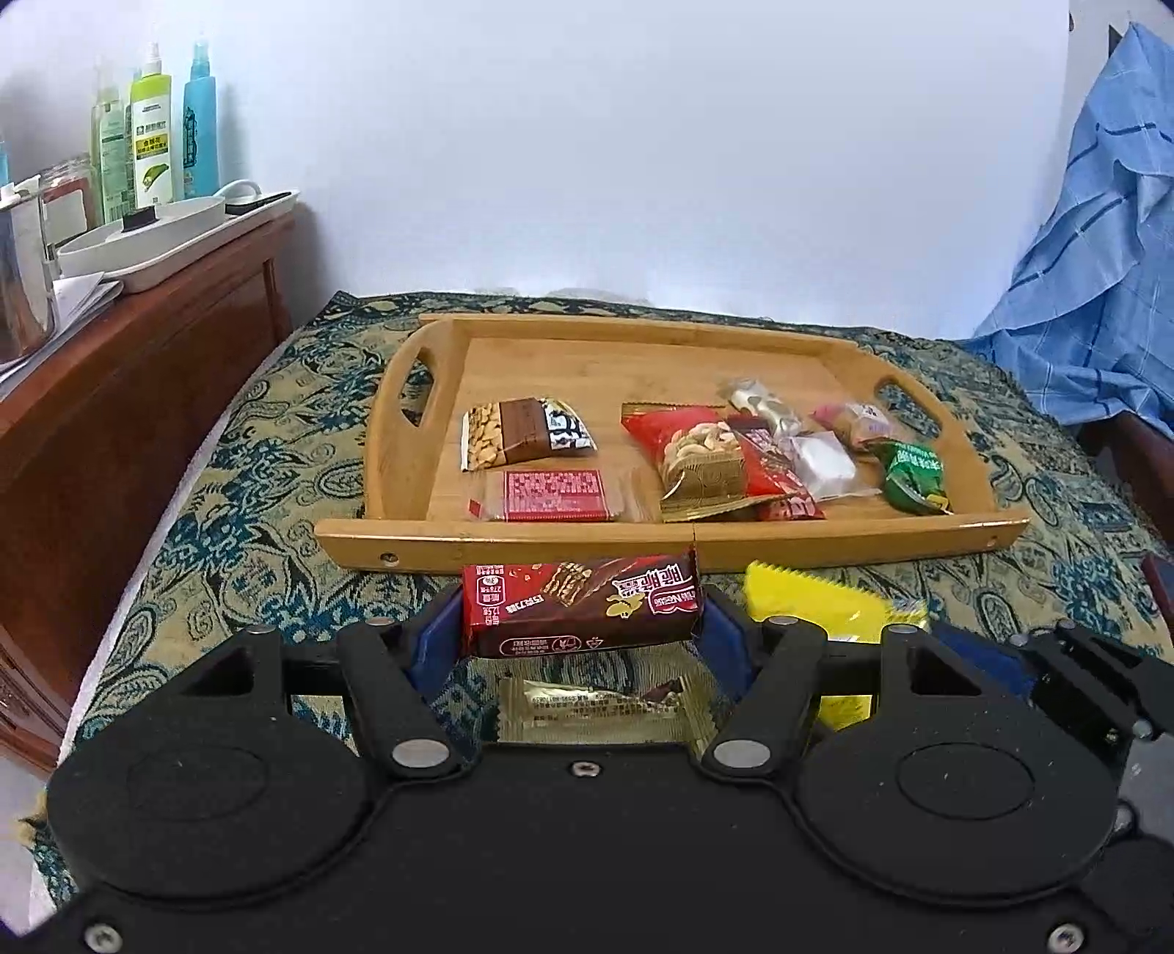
Prompt: Not the length, the width: how wide is the dark red wafer bar seen at (629,601) in inches? Return JSON.
Response: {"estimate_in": 1}

Prompt: Please compare the patterned bedspread seen at (238,561) and the wooden tray seen at (596,365) and say which is nearer to the camera. Return JSON.
Response: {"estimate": "patterned bedspread"}

Prompt: How long is the dark red wafer bar seen at (629,601) in inches? Return JSON.
Response: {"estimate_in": 2}

Prompt: Can you tell how far the blue striped cloth seen at (1049,343) is from the camera in inches? Return JSON.
Response: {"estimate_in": 23}

Prompt: How much is the distance from the dark red wafer bar seen at (629,601) to the patterned bedspread seen at (238,561) in inches? Return JSON.
Response: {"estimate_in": 8}

